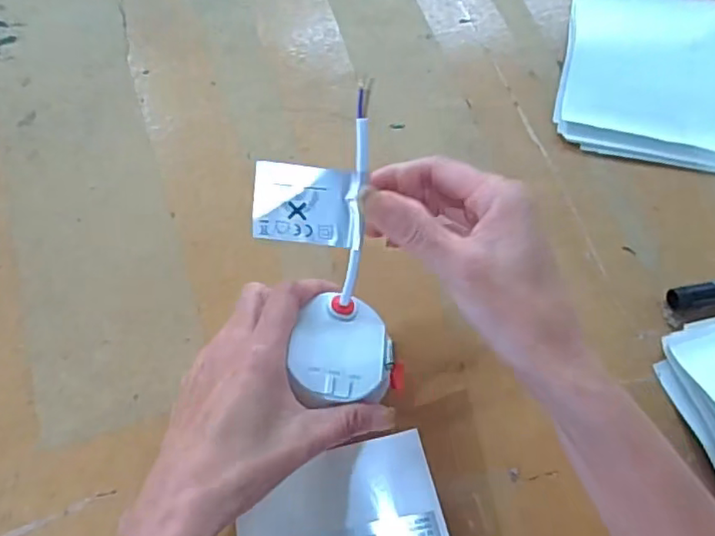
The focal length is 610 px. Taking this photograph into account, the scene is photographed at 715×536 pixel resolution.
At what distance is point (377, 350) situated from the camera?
0.326m

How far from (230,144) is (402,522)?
0.272 metres

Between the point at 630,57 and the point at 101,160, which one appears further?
the point at 630,57

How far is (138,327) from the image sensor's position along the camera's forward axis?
377 millimetres

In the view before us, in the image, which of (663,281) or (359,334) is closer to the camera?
(359,334)

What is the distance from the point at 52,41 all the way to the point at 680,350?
1.582 ft

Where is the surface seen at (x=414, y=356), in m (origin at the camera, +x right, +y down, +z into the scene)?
(0.034, 0.056, 0.383)

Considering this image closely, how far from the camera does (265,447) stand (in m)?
0.274

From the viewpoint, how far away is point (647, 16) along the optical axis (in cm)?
47.6

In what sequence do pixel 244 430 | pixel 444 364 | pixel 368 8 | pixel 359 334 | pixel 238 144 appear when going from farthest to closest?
pixel 368 8
pixel 238 144
pixel 444 364
pixel 359 334
pixel 244 430

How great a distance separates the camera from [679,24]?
474 millimetres

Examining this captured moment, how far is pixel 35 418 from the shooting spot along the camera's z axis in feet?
1.150

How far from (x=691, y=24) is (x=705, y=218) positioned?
0.500ft

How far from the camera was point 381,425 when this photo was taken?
0.320 meters

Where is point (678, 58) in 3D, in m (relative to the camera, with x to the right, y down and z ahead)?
(0.231, -0.151, 0.464)

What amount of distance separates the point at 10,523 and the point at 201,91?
0.308 meters

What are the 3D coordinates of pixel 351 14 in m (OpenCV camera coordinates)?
(-0.006, -0.193, 0.468)

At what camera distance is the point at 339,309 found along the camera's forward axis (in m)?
0.329

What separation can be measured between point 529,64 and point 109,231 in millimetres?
326

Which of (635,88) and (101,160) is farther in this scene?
(635,88)

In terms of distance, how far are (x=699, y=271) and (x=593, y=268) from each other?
7.1 centimetres

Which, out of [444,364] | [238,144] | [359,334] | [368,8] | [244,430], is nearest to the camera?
[244,430]

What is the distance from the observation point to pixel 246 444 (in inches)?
10.71
